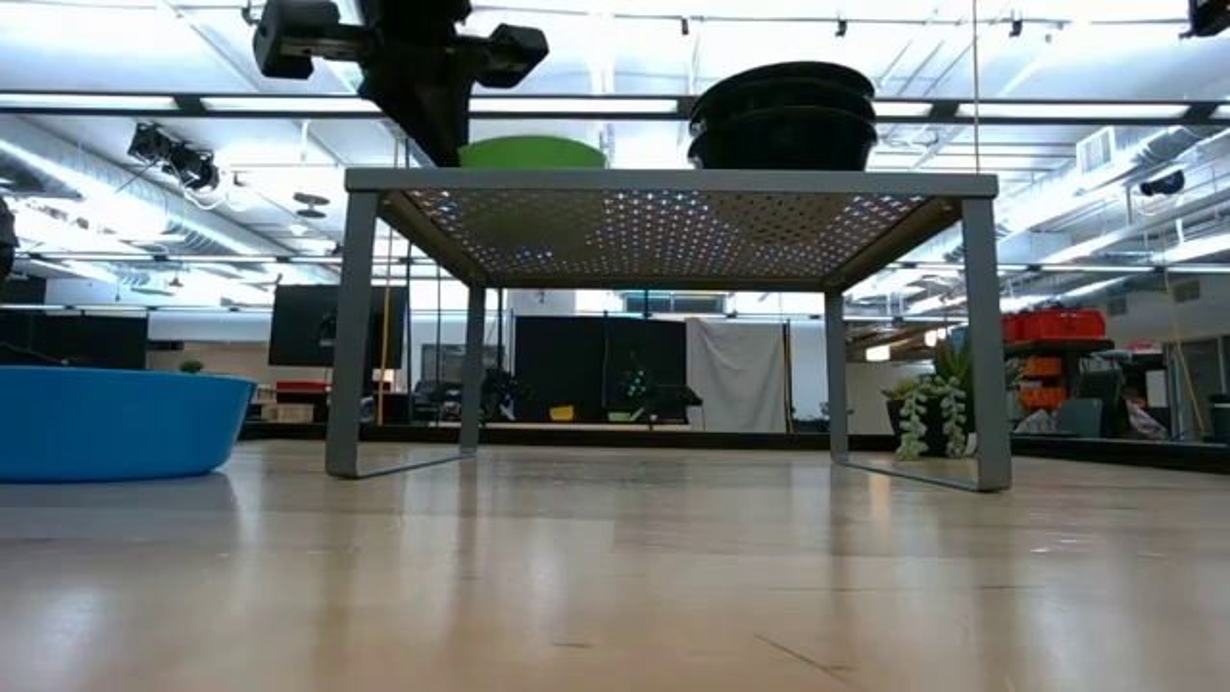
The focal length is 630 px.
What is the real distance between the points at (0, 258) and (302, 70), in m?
0.240
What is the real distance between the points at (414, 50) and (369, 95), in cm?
5.0
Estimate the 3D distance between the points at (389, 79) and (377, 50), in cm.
2.1
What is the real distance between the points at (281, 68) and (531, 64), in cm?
16.6
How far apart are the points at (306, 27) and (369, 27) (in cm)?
4.9
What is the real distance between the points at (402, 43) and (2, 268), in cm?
30.6
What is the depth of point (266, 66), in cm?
34.9
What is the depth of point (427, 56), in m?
0.377
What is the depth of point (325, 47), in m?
0.361
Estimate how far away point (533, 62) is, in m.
0.455
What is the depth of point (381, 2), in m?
0.367
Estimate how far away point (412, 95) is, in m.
0.396
